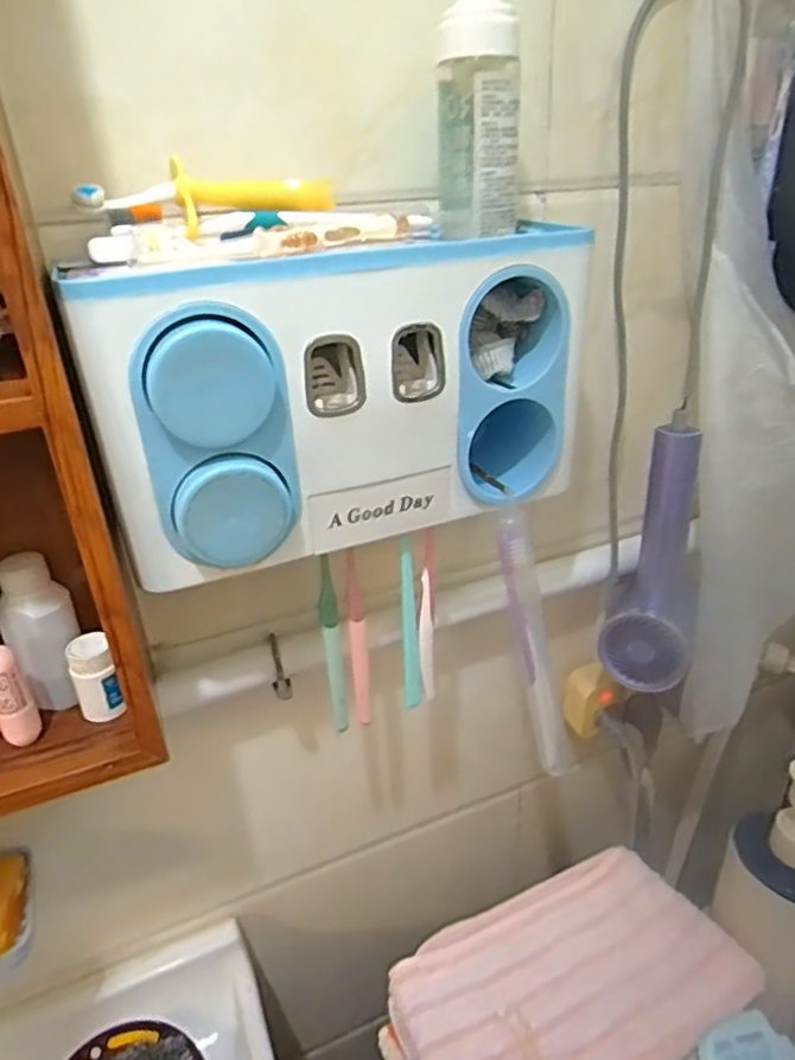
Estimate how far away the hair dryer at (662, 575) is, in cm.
58.7
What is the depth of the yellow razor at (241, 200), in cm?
38.8
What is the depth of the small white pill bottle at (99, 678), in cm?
44.4
